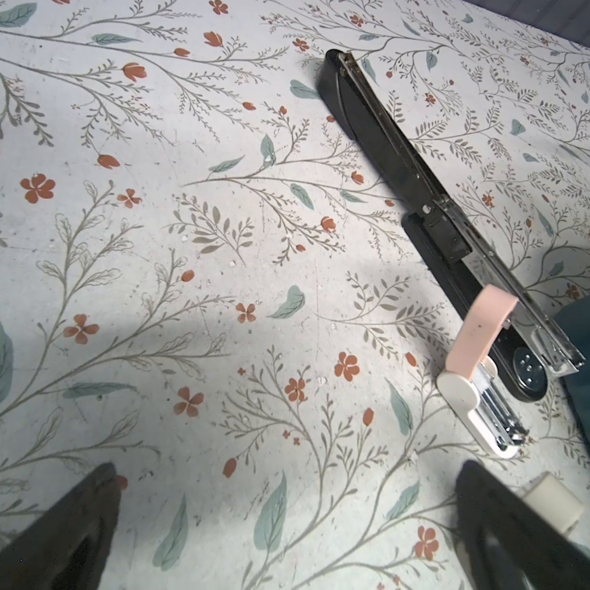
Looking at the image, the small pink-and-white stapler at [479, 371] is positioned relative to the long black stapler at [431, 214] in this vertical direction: down.
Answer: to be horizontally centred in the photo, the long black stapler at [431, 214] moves left.
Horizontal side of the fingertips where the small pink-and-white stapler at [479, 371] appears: right
